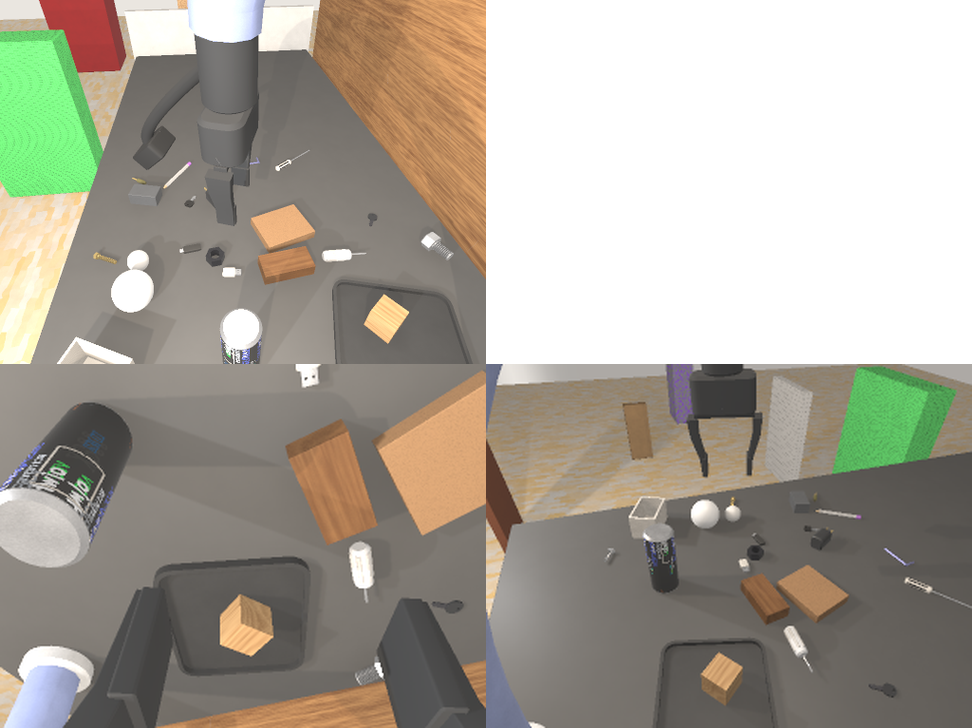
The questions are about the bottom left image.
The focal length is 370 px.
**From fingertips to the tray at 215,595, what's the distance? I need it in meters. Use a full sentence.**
From the end effector fingertips to the tray at 215,595 it is 0.317 m.

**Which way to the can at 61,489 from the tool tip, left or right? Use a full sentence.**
The lateral correction needed for the can at 61,489 is to the left.

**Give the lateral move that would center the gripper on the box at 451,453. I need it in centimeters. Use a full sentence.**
Measured left/right from the fingertips, the box at 451,453 sits 14.8 cm to the right.

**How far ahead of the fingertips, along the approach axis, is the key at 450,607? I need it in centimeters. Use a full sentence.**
The fingertips would come level with the key at 450,607 after a forward move of 24.0 cm.

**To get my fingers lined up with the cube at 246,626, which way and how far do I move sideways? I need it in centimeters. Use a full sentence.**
The off-center distance of the cube at 246,626 from the gripper centerline is 1.5 cm to the left.

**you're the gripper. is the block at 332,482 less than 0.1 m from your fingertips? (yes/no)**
No.

